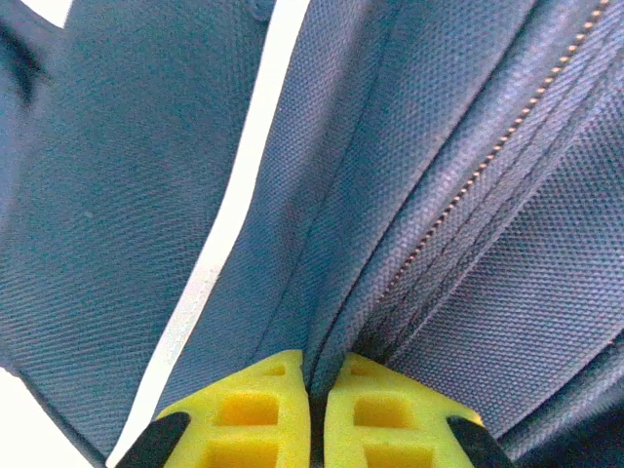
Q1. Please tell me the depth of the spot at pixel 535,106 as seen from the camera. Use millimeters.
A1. approximately 62 mm

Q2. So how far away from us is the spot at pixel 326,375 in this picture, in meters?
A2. approximately 0.074 m

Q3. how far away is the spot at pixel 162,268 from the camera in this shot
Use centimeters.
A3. approximately 12.7 cm

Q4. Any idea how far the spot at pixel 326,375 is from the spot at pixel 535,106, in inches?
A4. approximately 2.4 in

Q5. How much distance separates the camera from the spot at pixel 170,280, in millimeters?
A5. approximately 126 mm

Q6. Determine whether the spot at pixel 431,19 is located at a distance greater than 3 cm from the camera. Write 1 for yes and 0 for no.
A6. 1

